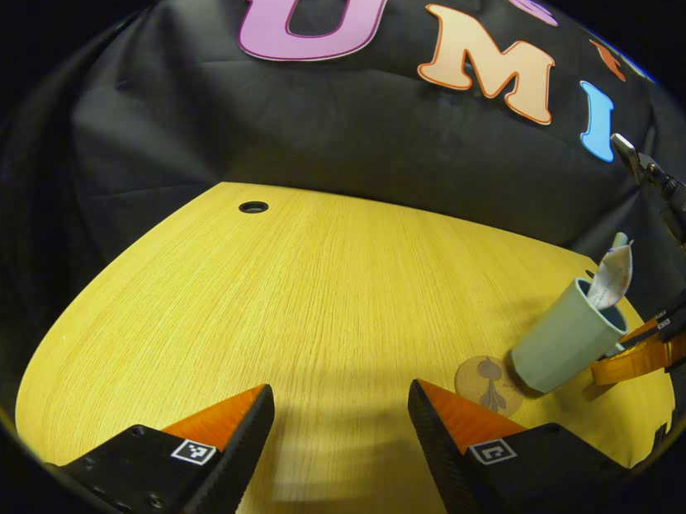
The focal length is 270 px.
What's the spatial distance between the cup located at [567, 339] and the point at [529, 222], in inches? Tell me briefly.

The real-world distance between the cup located at [567, 339] and the point at [529, 222] is approximately 21.2in.

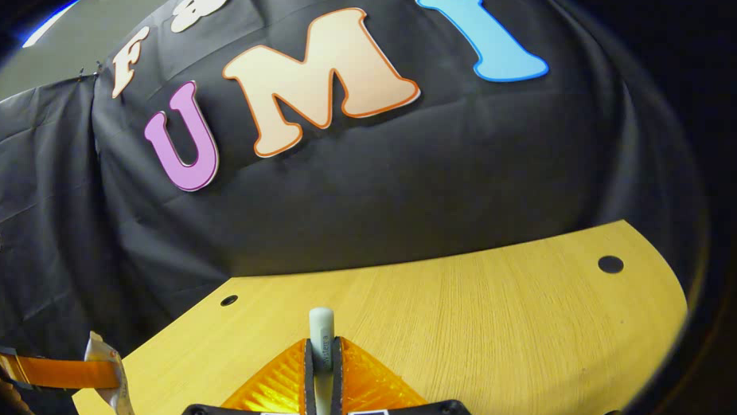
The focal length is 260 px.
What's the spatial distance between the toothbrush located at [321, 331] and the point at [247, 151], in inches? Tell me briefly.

The real-world distance between the toothbrush located at [321, 331] and the point at [247, 151] is approximately 21.3in.

